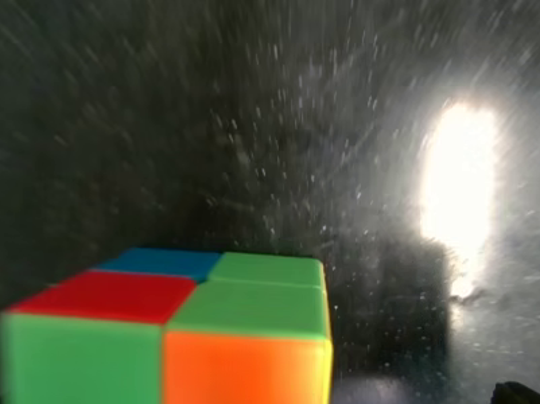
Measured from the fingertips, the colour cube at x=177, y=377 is 39 mm away.
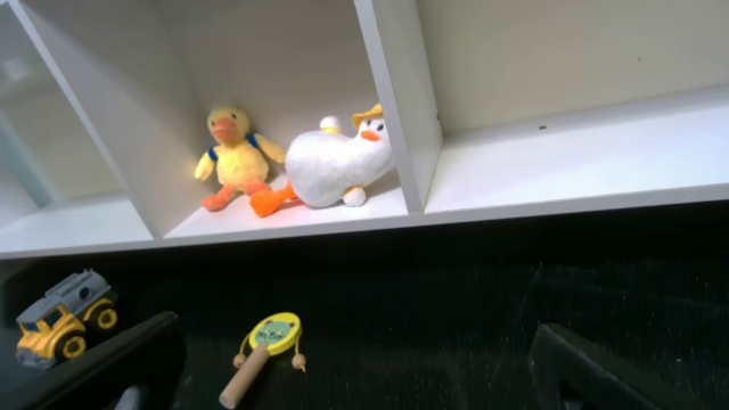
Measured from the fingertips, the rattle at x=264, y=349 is 264 mm away.
